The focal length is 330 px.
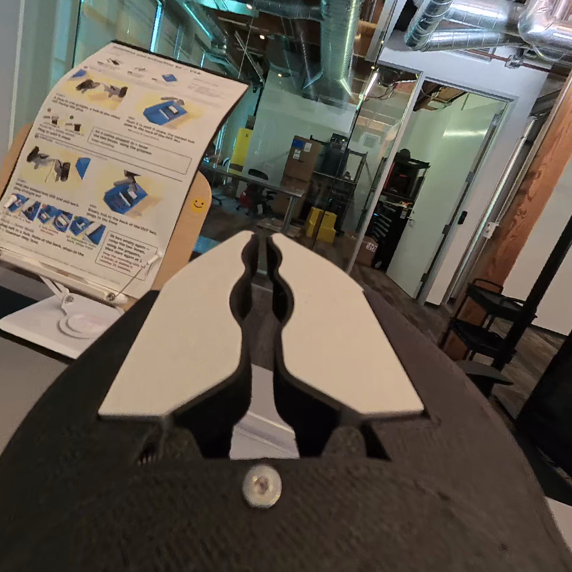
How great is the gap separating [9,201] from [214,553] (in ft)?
2.068

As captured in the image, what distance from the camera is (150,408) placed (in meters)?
0.066

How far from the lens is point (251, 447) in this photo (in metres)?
0.501

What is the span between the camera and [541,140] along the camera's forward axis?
2.425 meters

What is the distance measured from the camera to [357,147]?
14.341 ft

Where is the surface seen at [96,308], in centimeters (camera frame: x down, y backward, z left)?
(4.2, -65.4, 38.6)

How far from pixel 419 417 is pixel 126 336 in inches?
2.63

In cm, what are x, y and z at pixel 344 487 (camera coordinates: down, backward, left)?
(3.0, -5.4, -0.8)

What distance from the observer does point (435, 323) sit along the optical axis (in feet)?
12.023

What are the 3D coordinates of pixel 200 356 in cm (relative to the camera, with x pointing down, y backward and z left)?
(1.6, -7.7, 2.0)

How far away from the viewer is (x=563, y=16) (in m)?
2.408

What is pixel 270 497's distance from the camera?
5.4 cm

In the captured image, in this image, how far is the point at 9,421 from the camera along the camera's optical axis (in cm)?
40.6

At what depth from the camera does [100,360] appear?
0.074 meters
